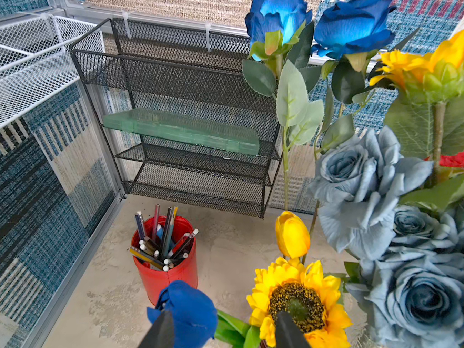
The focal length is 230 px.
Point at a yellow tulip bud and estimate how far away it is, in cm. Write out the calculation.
Location: (292, 234)
Edge pixels: (276, 236), (308, 231)
Apparent size = sqrt((308 - 276)^2 + (236 - 231)^2) = 32 px
Actual size: about 3.2 cm
Depth = focal length * actual size / apparent size = 230 * 3.2 / 32 = 23.0 cm
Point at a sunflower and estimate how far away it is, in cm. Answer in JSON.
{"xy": [299, 304], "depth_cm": 21.8}
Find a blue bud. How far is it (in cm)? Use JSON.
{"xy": [189, 316], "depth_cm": 12.7}
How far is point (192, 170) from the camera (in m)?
0.578
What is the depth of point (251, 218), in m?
0.617
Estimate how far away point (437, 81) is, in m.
0.153
